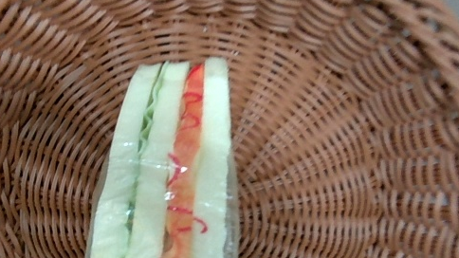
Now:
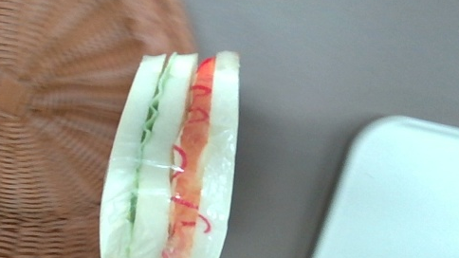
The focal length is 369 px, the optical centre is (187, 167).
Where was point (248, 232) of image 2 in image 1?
out of view
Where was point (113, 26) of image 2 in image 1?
[360, 185]
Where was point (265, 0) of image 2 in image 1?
out of view
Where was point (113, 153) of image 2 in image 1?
moved
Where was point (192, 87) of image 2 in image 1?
moved
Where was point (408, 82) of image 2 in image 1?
out of view
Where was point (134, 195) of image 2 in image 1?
moved
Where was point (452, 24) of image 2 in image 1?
out of view
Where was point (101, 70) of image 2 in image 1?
[320, 227]
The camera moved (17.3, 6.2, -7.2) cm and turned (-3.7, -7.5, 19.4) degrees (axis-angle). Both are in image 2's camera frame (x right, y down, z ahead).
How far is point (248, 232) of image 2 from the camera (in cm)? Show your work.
Match in image 1: out of view, so can't triangulate
Depth by eye ≈ 32.2 cm
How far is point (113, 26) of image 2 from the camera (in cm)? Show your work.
Match in image 1: (360, 185)
Lens distortion: small
Without the rotation = (360, 185) rotated by (3.7, 7.5, -19.4) degrees = (415, 90)
Disparity in x = 415 - 113 = 302 px
Pixels from centre = 415 - 187 = 228 px
Depth = (focal length × move right - pixels from centre × move ahead) / disparity = (369 × 17.3 - 228 × (-7.2)) / 302 = (6383.7 - (-1641.6)) / 302 = 8025.3 / 302 = 26.6 cm
